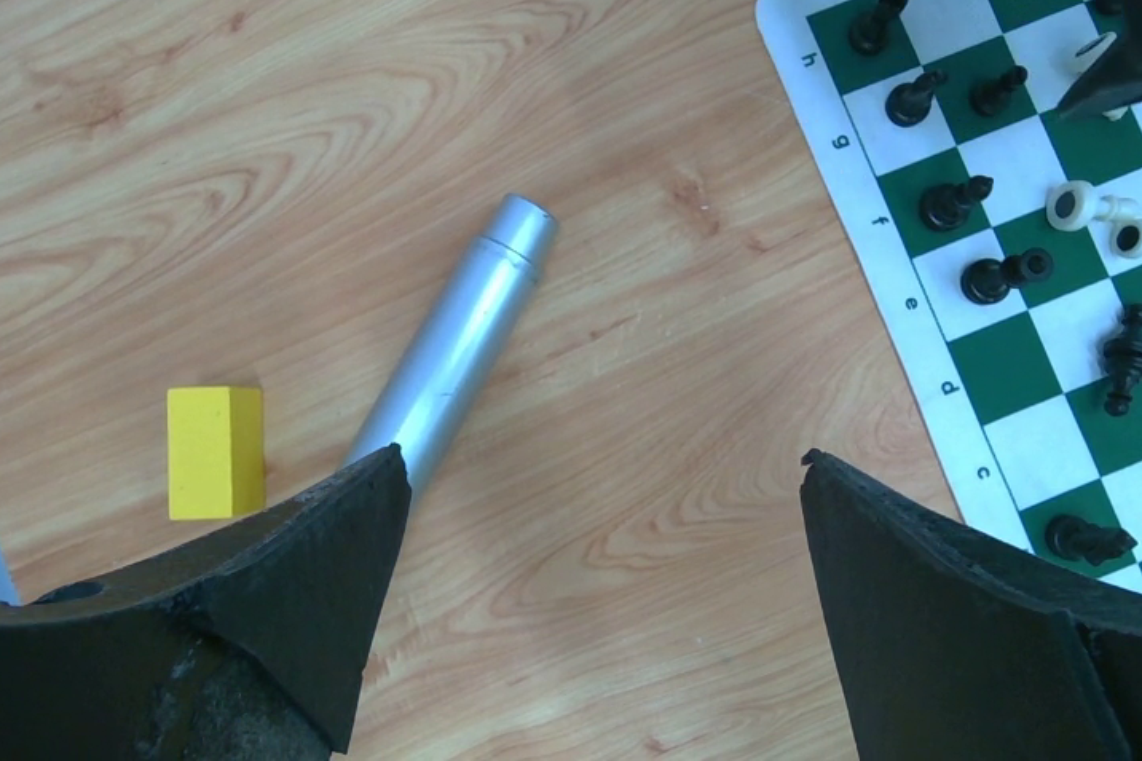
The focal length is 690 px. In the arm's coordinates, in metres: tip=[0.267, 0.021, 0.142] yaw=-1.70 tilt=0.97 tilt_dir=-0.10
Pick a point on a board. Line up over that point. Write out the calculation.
Board: pixel (1047, 458)
Spot straight below the gripper: (621, 453)
Error right in the image ≈ 0.173 m
Error up in the image ≈ -0.001 m
Image right, in the arm's axes = (cos(yaw), sin(yaw)) = (cos(-1.70), sin(-1.70)) = (-0.129, -0.992)
Image up, in the arm's axes = (-sin(yaw), cos(yaw)) = (0.992, -0.129)
Move = error right × image right + error up × image up = 0.173 × (-0.129, -0.992) + (-0.001) × (0.992, -0.129) = (-0.023, -0.171) m
Goal = tip + move = (0.267, 0.021) + (-0.023, -0.171) = (0.244, -0.150) m
Length of the move = √((-0.023)² + (-0.171)²) = 0.173 m
Already lined up (within 0.02 m)? 0.173 ≥ 0.02, so no
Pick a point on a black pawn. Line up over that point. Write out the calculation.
Black pawn: pixel (989, 278)
Spot straight below the gripper: (621, 453)
Error right in the image ≈ 0.144 m
Error up in the image ≈ 0.069 m
Image right, in the arm's axes = (cos(yaw), sin(yaw)) = (cos(-1.70), sin(-1.70)) = (-0.129, -0.992)
Image up, in the arm's axes = (-sin(yaw), cos(yaw)) = (0.992, -0.129)
Move = error right × image right + error up × image up = 0.144 × (-0.129, -0.992) + 0.069 × (0.992, -0.129) = (0.050, -0.152) m
Goal = tip + move = (0.267, 0.021) + (0.050, -0.152) = (0.317, -0.131) m
Length of the move = √(0.050² + (-0.152)²) = 0.160 m
Already lined up (within 0.02 m)? 0.160 ≥ 0.02, so no
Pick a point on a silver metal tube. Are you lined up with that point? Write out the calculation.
Silver metal tube: pixel (417, 417)
Spot straight below the gripper: (621, 453)
Error right in the image ≈ -0.074 m
Error up in the image ≈ 0.013 m
Image right, in the arm's axes = (cos(yaw), sin(yaw)) = (cos(-1.70), sin(-1.70)) = (-0.129, -0.992)
Image up, in the arm's axes = (-sin(yaw), cos(yaw)) = (0.992, -0.129)
Move = error right × image right + error up × image up = -0.074 × (-0.129, -0.992) + 0.013 × (0.992, -0.129) = (0.022, 0.072) m
Goal = tip + move = (0.267, 0.021) + (0.022, 0.072) = (0.289, 0.093) m
Length of the move = √(0.022² + 0.072²) = 0.075 m
Lined up (within 0.02 m)? 0.075 ≥ 0.02, so no
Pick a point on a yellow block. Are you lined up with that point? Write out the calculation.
Yellow block: pixel (216, 414)
Spot straight below the gripper: (621, 453)
Error right in the image ≈ -0.152 m
Error up in the image ≈ 0.014 m
Image right, in the arm's axes = (cos(yaw), sin(yaw)) = (cos(-1.70), sin(-1.70)) = (-0.129, -0.992)
Image up, in the arm's axes = (-sin(yaw), cos(yaw)) = (0.992, -0.129)
Move = error right × image right + error up × image up = -0.152 × (-0.129, -0.992) + 0.014 × (0.992, -0.129) = (0.033, 0.149) m
Goal = tip + move = (0.267, 0.021) + (0.033, 0.149) = (0.300, 0.170) m
Length of the move = √(0.033² + 0.149²) = 0.153 m
Lined up (within 0.02 m)? 0.153 ≥ 0.02, so no
